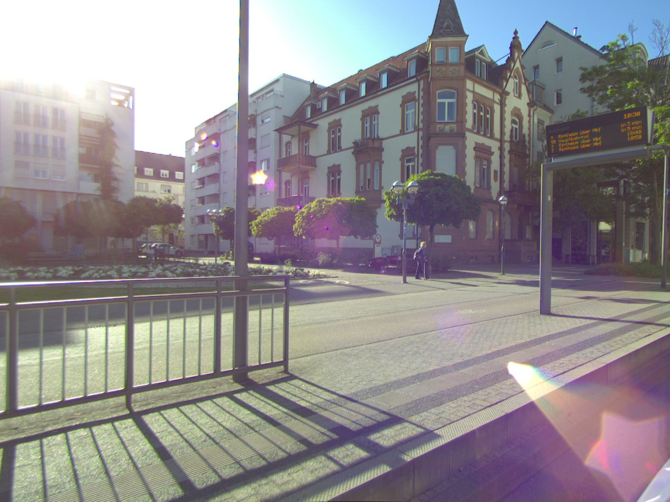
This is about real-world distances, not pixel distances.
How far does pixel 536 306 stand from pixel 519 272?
1324cm

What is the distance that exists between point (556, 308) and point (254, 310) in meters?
6.46

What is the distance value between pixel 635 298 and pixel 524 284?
508 cm

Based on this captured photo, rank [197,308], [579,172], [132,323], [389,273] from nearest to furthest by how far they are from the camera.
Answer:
1. [132,323]
2. [197,308]
3. [389,273]
4. [579,172]

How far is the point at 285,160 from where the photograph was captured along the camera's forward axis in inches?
1627

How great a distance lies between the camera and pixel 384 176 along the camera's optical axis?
3328 cm

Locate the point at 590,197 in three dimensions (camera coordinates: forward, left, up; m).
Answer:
(29.53, -18.72, 3.80)

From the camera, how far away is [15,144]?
4135cm

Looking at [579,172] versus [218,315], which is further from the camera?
[579,172]

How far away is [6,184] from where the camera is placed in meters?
40.9

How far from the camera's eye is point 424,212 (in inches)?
806

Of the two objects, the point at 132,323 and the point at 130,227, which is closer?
the point at 132,323

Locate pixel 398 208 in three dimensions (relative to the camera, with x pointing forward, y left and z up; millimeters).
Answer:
(20751, -3241, 2056)

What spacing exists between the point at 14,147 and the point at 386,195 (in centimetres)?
3967

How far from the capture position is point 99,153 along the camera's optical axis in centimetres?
4592

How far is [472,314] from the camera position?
24.8 feet

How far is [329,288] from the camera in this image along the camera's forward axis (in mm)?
13599

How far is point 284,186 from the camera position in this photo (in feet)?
150

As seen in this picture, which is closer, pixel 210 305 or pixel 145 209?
pixel 210 305

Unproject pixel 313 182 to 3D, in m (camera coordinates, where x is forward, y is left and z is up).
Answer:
(41.09, 2.08, 6.54)

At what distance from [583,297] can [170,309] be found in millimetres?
9949

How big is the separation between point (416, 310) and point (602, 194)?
1121 inches

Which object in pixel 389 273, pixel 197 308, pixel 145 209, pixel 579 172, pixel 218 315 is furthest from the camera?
pixel 579 172
